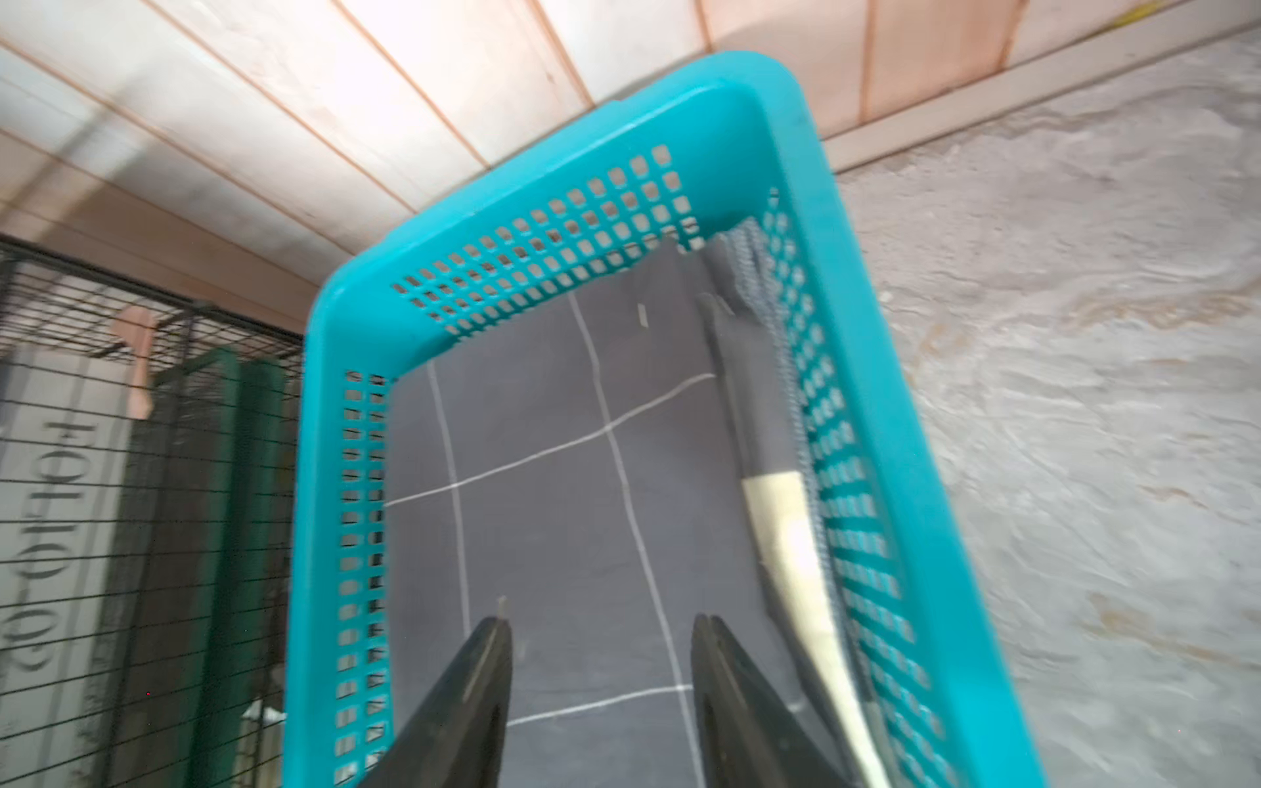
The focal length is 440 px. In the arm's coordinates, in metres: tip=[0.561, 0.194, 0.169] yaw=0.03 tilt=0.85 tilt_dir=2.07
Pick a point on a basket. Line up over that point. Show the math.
Basket: at (698, 154)
Where the gripper would land: (712, 594)
Gap right in the picture ~ 0.011 m, ignoring height (the point only appears left of the landing spot because of the viewpoint)
Gap up in the picture ~ 0.155 m
Picture right, in the arm's axes = (cos(yaw), sin(yaw)) = (cos(0.03), sin(0.03)) = (1.000, 0.030)
Picture up, in the arm's axes = (-sin(yaw), cos(yaw)) = (-0.030, 1.000)
Move = gap right * picture right + gap up * picture up = 0.011 * (1.000, 0.030) + 0.155 * (-0.030, 1.000) = (0.006, 0.155) m
New position = tip + move = (0.561, 0.194) + (0.006, 0.155) = (0.567, 0.349) m
Length of the move = sqrt(0.006**2 + 0.155**2) = 0.155 m
Already lined up (within 0.02 m)? 0.155 >= 0.02, so no
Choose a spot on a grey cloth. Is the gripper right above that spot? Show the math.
Grey cloth: at (575, 504)
Where the gripper would land: (712, 594)
Gap right in the picture ~ -0.058 m
Gap up in the picture ~ 0.031 m
Picture right, in the arm's axes = (cos(yaw), sin(yaw)) = (cos(0.03), sin(0.03)) = (1.000, 0.030)
Picture up, in the arm's axes = (-sin(yaw), cos(yaw)) = (-0.030, 1.000)
Move = gap right * picture right + gap up * picture up = -0.058 * (1.000, 0.030) + 0.031 * (-0.030, 1.000) = (-0.059, 0.029) m
New position = tip + move = (0.561, 0.194) + (-0.059, 0.029) = (0.502, 0.223) m
Length of the move = sqrt((-0.059)**2 + 0.029**2) = 0.066 m
Lined up (within 0.02 m)? 0.066 >= 0.02, so no
